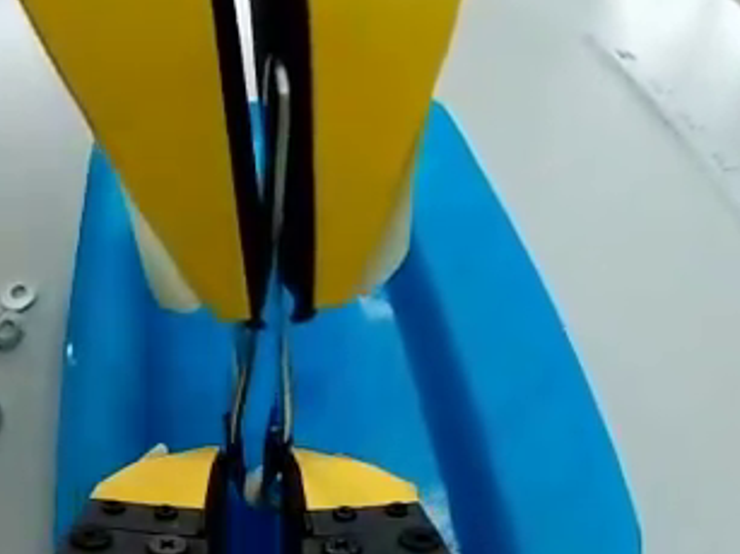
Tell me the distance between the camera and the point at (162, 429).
0.141 meters.
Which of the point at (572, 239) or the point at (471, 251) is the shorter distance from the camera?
The point at (471, 251).
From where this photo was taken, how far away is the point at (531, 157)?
0.252 meters.
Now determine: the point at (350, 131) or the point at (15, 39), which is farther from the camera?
The point at (15, 39).
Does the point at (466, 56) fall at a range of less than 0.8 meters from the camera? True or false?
True.
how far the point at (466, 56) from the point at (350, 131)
0.294 meters.
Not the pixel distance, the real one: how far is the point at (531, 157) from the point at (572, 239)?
0.055 meters.
